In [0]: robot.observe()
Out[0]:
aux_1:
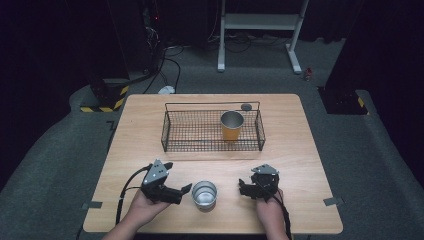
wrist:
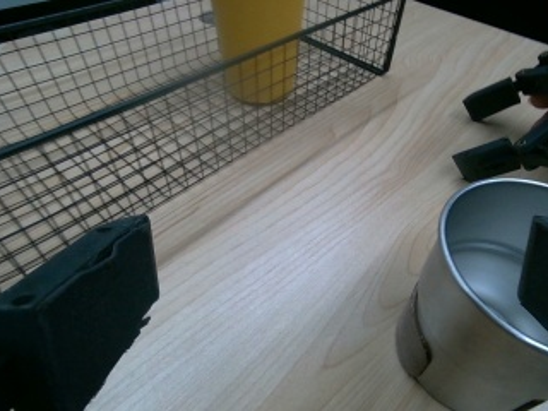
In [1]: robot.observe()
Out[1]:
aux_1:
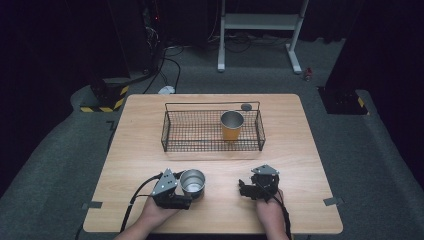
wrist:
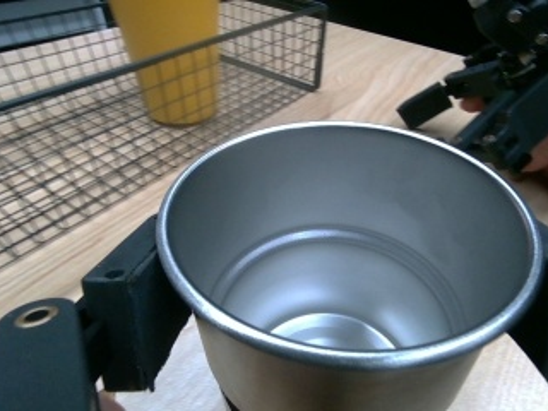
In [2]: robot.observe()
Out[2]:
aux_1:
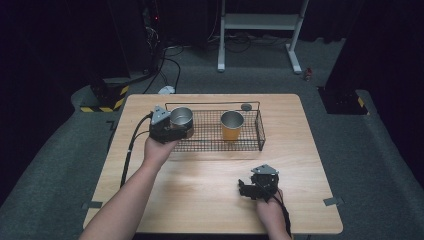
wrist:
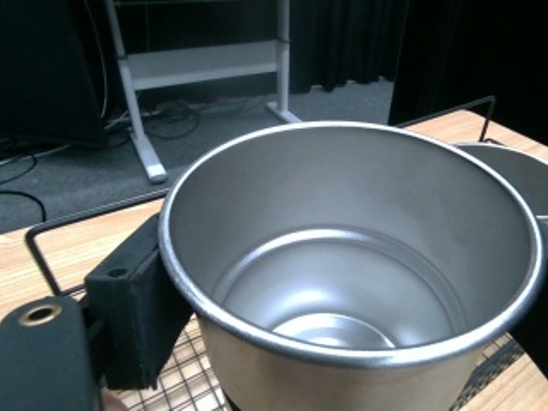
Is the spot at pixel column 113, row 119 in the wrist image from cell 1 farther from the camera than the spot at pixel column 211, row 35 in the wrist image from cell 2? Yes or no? No
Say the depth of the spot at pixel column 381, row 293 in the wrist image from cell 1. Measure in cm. 12.6 centimeters
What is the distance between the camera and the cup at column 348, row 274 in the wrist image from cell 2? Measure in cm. 12.9 centimeters
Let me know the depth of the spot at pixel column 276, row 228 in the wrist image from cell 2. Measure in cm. 11.4 centimeters
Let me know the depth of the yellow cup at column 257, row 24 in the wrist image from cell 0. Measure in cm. 27.2 centimeters
